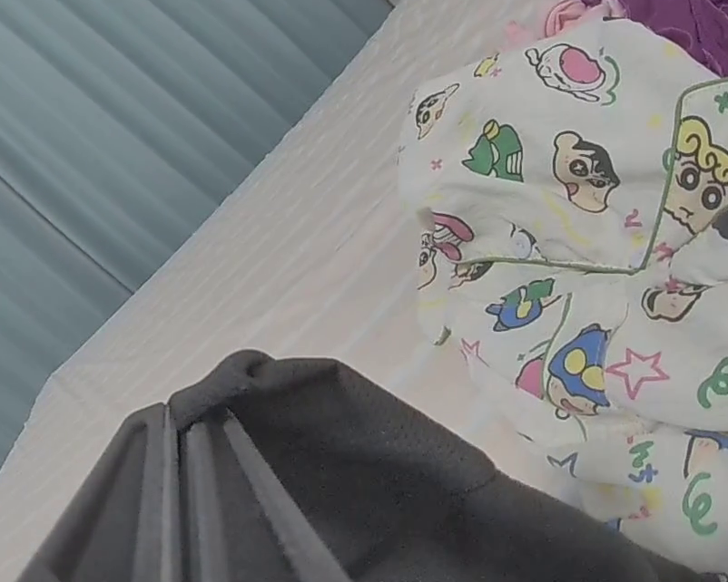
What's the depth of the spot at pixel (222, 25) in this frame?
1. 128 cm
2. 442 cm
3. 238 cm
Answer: 1
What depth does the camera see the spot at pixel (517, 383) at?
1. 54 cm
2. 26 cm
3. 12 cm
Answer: 2
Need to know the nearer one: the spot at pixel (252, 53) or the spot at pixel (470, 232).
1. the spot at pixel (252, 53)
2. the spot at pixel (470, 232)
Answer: 2
